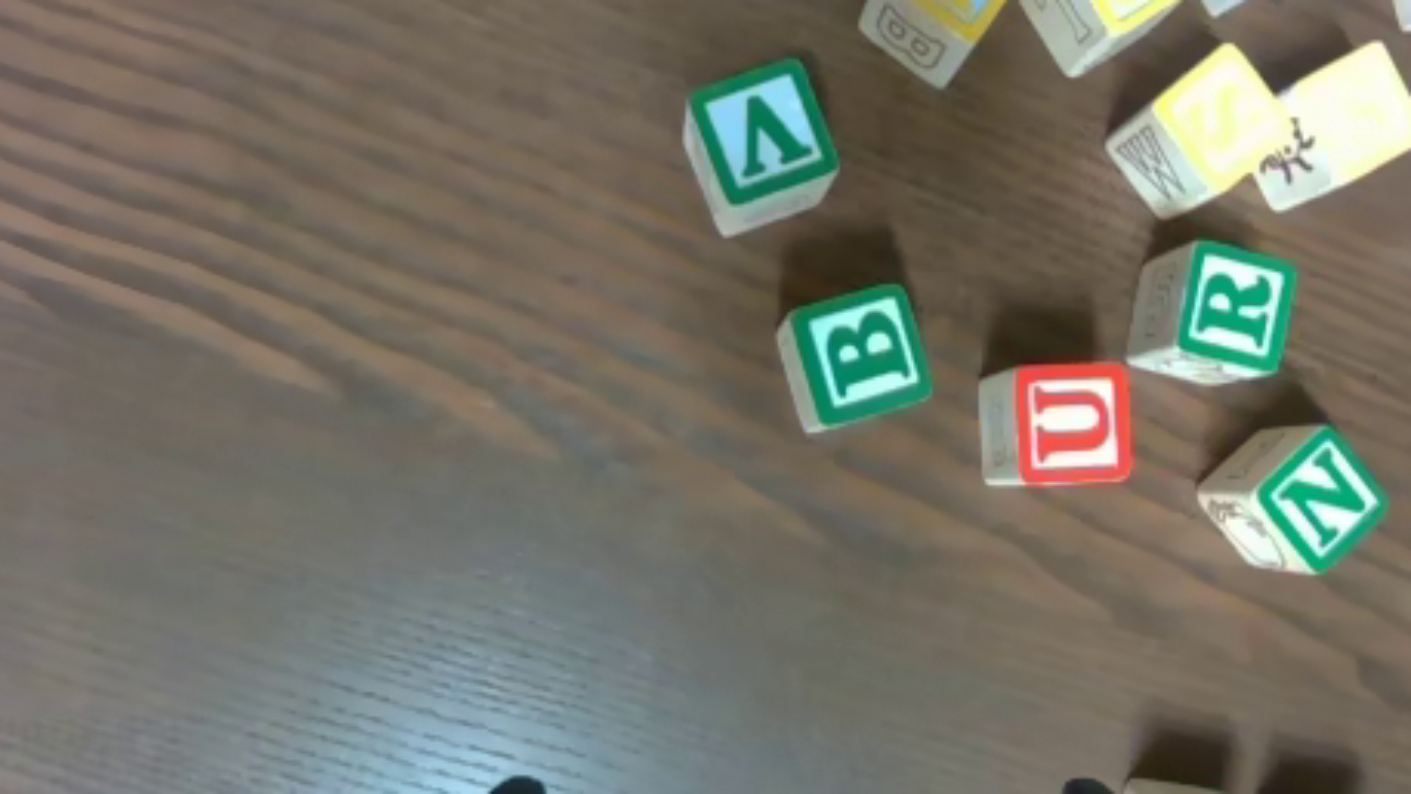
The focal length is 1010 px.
Q1. Do you know how wide the wooden cube at (x=1295, y=502) is?
A1. 1.6 inches

